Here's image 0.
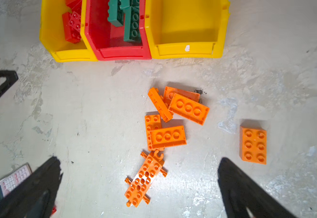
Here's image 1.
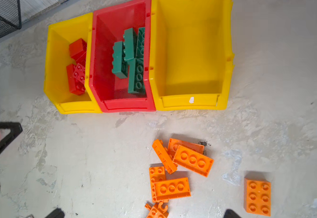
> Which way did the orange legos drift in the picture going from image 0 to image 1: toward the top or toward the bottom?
Toward the bottom
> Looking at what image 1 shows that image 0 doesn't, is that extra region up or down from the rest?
Up
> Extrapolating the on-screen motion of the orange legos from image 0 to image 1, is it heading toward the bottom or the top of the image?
The bottom
